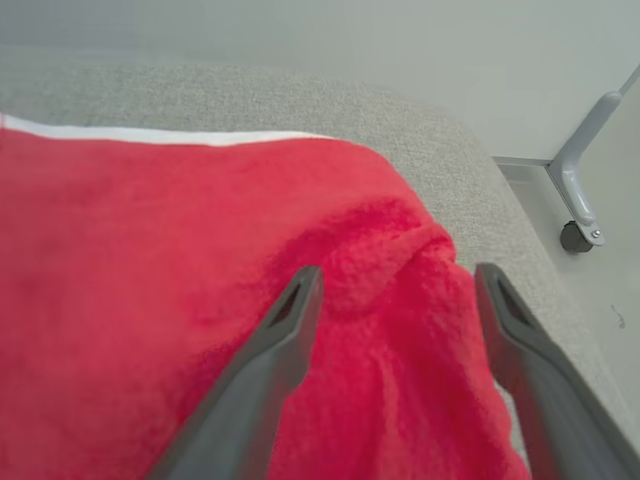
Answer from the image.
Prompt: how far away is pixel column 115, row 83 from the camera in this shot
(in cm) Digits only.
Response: 23.1

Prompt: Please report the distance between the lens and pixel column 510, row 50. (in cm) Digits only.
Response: 53.7

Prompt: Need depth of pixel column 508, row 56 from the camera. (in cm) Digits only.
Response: 54.5

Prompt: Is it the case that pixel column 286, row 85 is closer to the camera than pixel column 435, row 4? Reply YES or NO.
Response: YES

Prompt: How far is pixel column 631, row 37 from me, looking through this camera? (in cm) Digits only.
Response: 53.3

